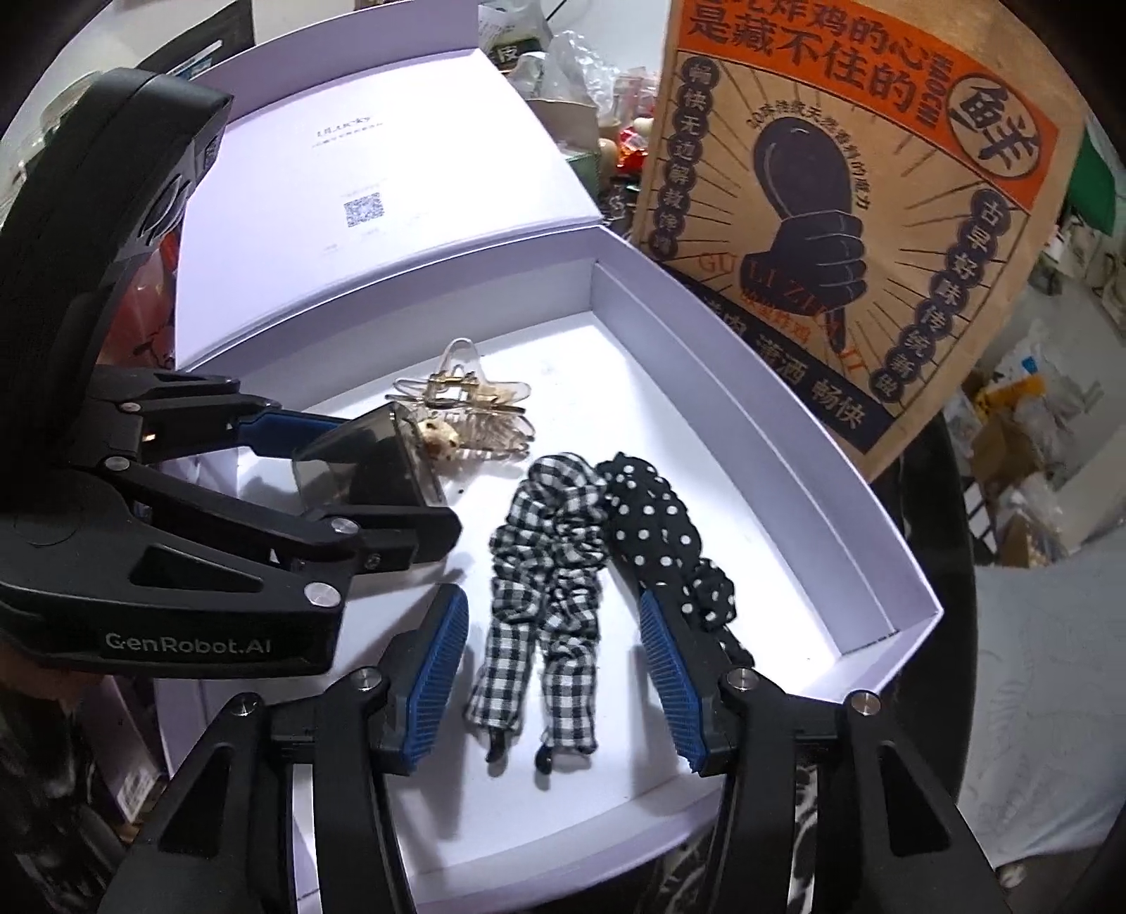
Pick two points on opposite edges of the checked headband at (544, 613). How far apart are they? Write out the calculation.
Physical span ≈ 3.3 cm
Endpoints: (490, 610), (598, 616)
Apparent span = √((598 - 490)² + (616 - 610)²) = 108 px
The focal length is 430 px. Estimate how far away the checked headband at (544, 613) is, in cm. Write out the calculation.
Distance from the camera = focal length × physical span / apparent span = 430 × 3.3 / 108 = 13.1 cm
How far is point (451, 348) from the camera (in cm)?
21.1
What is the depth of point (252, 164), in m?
0.16
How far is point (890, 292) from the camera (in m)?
0.11
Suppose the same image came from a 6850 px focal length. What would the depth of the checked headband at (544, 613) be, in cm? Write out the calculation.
Distance from the camera = focal length × physical span / apparent span = 6850 × 3.3 / 108 = 209.3 cm
